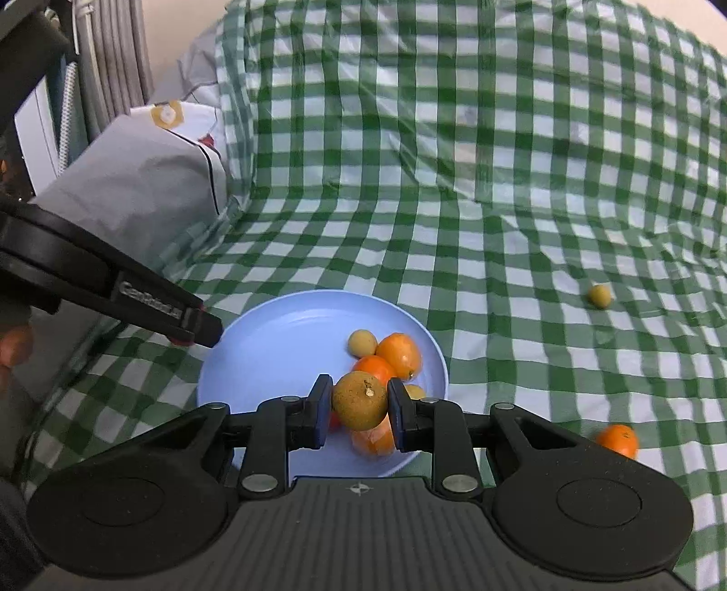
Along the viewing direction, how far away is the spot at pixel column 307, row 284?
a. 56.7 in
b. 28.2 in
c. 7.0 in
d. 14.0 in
d
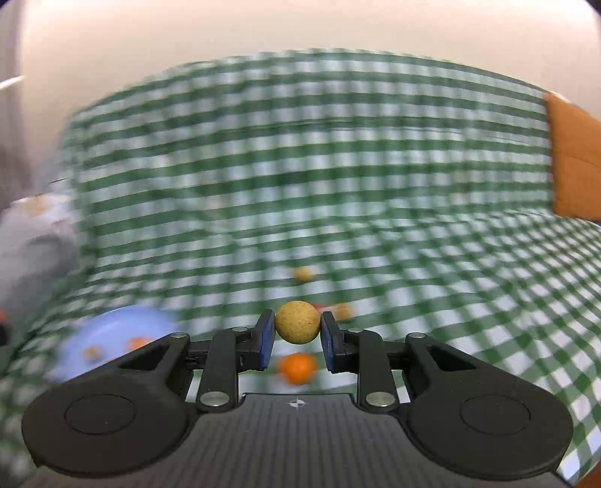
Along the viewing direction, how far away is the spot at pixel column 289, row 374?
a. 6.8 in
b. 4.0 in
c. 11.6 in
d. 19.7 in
c
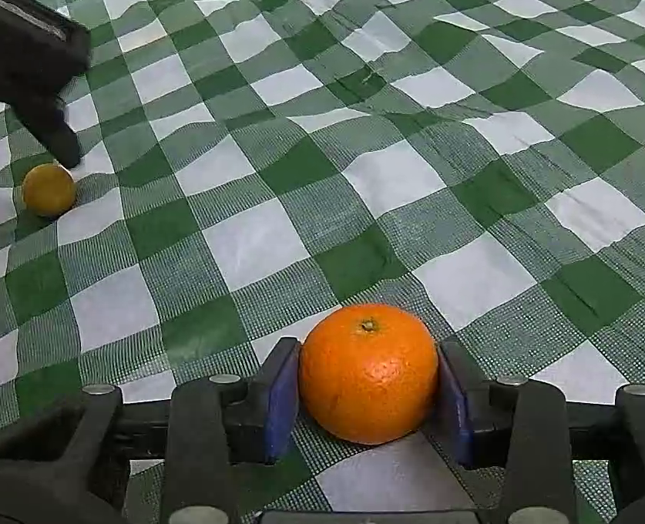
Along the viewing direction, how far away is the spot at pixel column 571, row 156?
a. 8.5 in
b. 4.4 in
a
